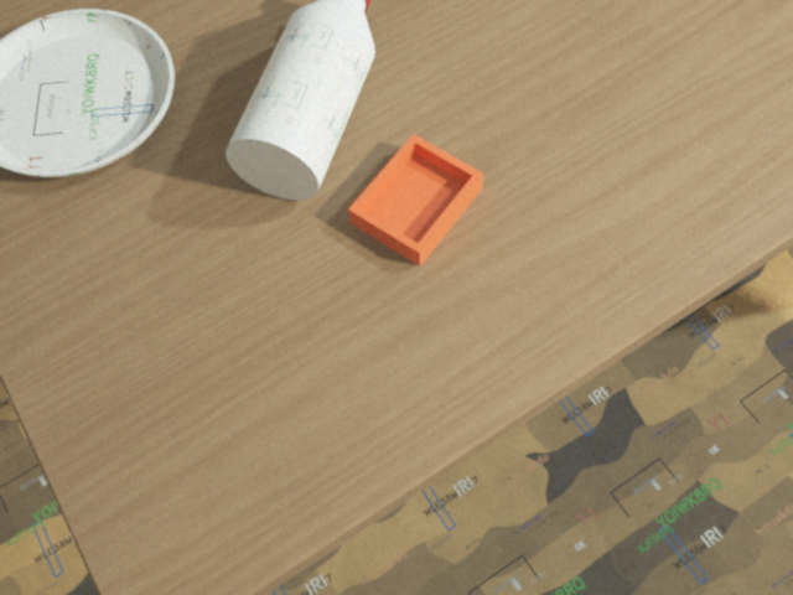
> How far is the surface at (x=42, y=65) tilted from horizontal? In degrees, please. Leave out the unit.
0
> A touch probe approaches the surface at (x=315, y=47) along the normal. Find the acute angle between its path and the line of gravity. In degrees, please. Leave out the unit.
9
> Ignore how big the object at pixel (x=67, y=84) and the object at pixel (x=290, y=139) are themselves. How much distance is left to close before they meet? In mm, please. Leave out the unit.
71
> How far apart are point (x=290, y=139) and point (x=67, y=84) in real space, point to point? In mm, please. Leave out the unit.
222
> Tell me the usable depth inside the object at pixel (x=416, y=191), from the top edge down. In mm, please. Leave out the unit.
13
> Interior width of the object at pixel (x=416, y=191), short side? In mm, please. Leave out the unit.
49
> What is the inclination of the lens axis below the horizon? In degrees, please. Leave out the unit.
64
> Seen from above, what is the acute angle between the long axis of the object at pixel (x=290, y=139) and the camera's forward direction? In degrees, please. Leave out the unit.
21
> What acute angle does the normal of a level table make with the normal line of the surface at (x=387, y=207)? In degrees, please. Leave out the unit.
0
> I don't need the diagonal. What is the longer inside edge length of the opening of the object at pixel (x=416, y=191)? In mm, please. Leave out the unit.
66
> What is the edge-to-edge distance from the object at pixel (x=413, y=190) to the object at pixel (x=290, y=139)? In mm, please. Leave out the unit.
25
